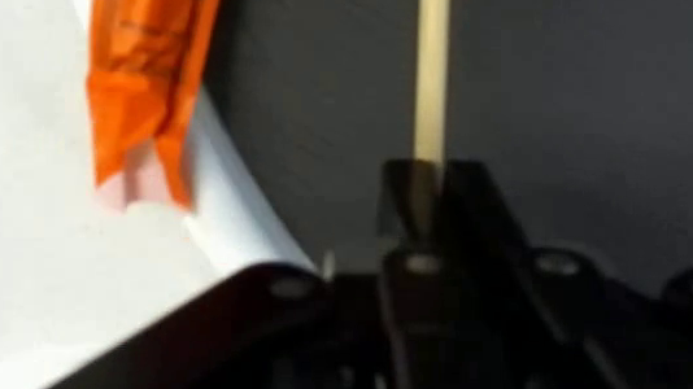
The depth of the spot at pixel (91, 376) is 10.3cm.
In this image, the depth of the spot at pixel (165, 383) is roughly 10.1cm.
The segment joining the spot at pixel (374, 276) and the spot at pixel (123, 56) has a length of 7.9cm.
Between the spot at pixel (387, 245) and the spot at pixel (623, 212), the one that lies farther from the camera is the spot at pixel (623, 212).
